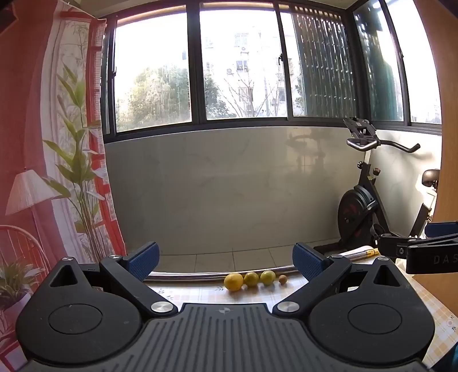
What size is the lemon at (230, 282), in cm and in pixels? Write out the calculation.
Actual size ≈ 5.8 cm
Edges: (223, 282), (243, 282)
Size in the image = 243 - 223 = 20 px
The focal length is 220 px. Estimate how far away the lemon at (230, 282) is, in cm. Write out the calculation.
Distance from the camera = focal length × actual size / size in the image = 220 × 5.8 / 20 = 63.8 cm
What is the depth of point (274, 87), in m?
1.556
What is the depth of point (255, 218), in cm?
166.7
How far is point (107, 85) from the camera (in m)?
1.478
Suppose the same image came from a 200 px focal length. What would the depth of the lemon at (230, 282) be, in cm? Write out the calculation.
Distance from the camera = focal length × actual size / size in the image = 200 × 5.8 / 20 = 58.0 cm
